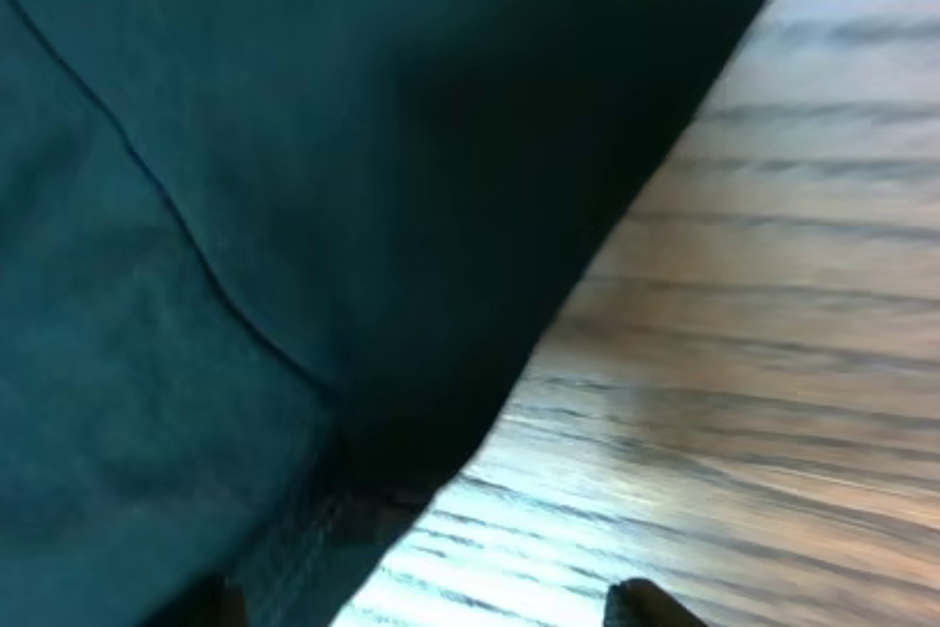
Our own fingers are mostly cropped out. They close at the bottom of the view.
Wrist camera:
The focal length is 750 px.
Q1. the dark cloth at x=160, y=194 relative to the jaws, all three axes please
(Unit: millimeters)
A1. 42 mm left, 43 mm up, 47 mm forward.

